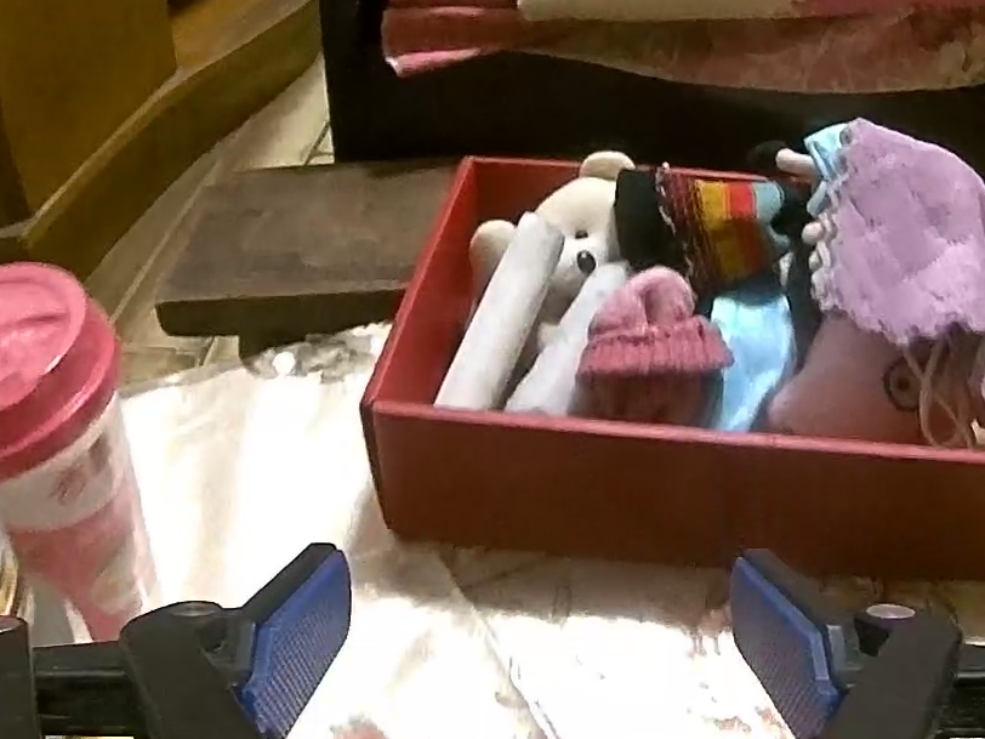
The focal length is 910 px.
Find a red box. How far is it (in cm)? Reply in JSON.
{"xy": [471, 478], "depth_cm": 32.4}
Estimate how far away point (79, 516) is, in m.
0.242
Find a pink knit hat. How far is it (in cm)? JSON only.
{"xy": [653, 357], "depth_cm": 30.9}
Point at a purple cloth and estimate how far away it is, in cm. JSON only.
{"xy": [922, 254], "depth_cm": 32.0}
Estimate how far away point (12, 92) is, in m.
0.695
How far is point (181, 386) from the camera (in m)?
0.412
